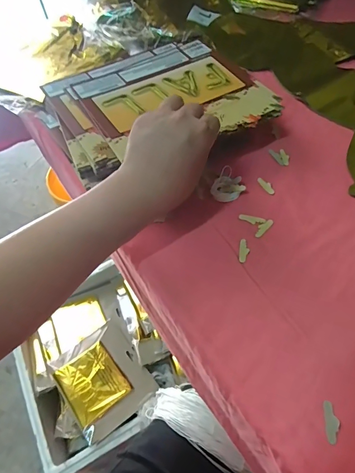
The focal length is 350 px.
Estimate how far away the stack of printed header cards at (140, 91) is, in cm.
41.9
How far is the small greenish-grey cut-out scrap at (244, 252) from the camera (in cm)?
34.4
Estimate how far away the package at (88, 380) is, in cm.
74.1
